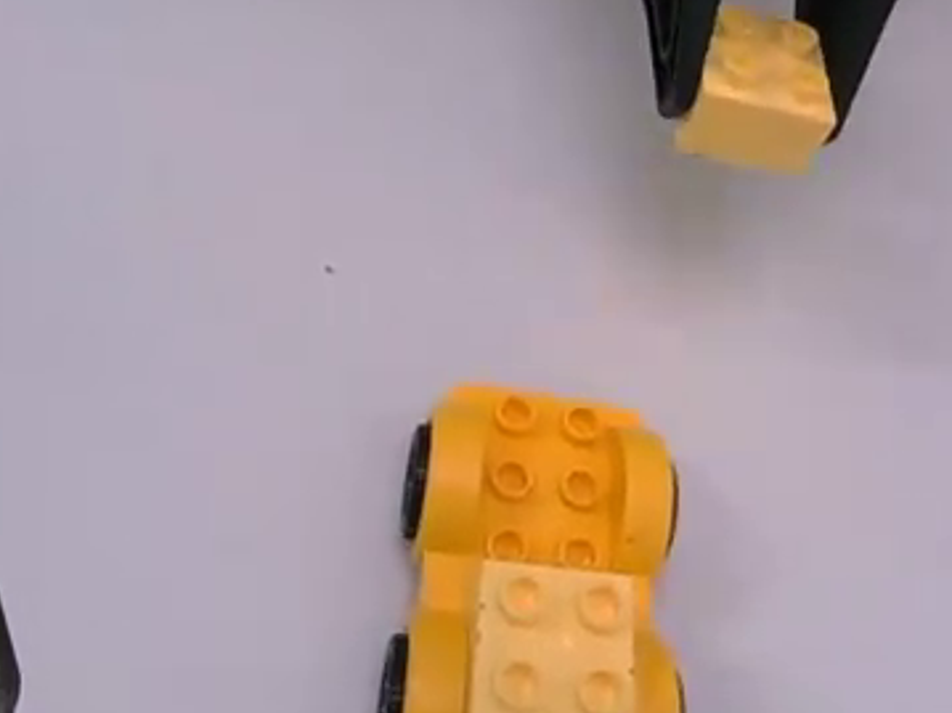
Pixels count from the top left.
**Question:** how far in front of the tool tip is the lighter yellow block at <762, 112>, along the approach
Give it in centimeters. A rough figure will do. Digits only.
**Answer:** 15

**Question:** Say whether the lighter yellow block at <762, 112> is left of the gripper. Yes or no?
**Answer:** No.

